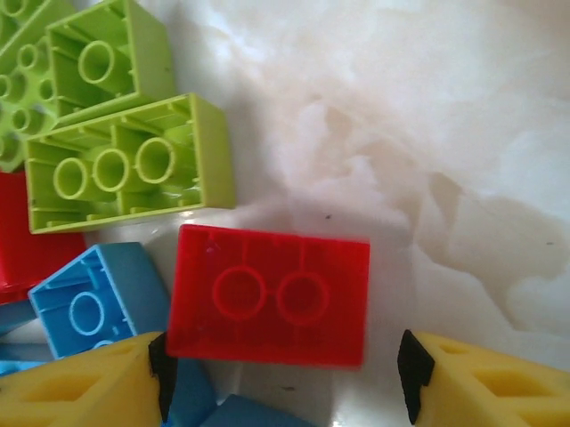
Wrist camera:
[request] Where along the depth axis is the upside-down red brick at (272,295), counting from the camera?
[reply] 8.8cm
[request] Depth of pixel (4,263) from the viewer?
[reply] 10.4cm
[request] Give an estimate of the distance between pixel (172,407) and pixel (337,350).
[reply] 4.8cm
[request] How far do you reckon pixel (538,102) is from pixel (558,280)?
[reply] 4.6cm
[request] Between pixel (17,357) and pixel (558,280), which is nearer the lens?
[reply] pixel (558,280)
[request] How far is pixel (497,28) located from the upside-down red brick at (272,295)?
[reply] 9.3cm
